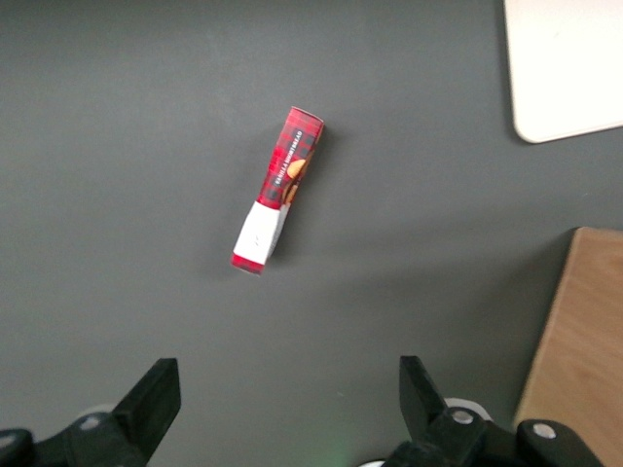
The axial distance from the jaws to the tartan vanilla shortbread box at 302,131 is 0.303 m.
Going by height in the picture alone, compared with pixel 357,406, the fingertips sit higher.
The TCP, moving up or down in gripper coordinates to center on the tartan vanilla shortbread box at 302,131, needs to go 0.129 m up.
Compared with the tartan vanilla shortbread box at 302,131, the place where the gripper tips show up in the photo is lower.
